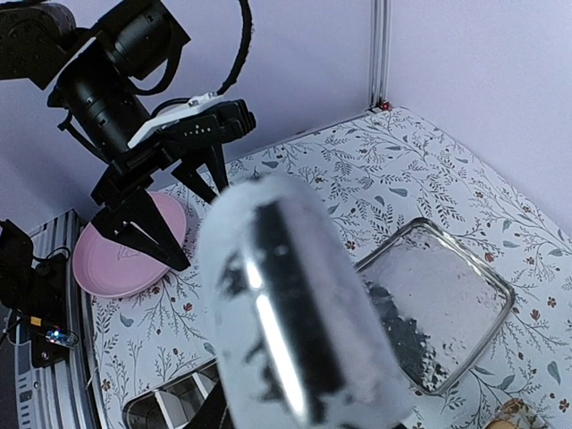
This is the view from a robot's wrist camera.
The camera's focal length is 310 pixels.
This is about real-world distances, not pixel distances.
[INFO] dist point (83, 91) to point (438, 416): 17.5 in
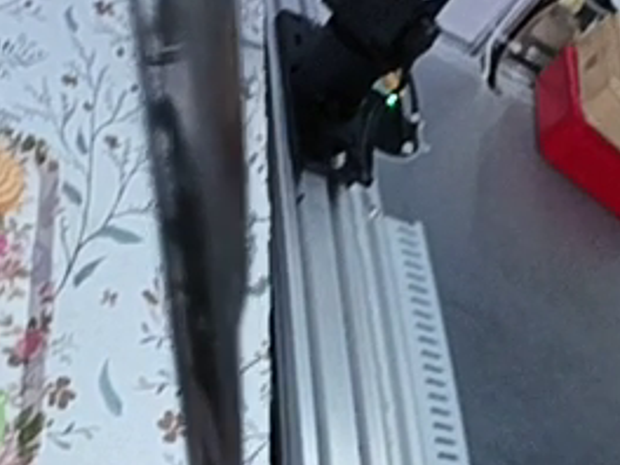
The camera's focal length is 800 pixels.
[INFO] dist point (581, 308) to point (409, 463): 11.8 in
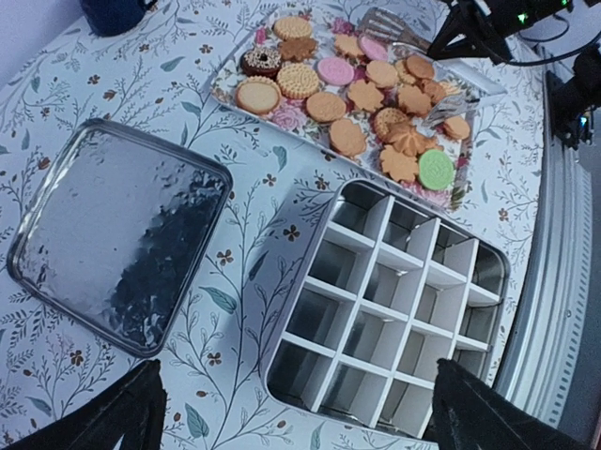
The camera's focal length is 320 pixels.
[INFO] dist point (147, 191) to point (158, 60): 6.9 in
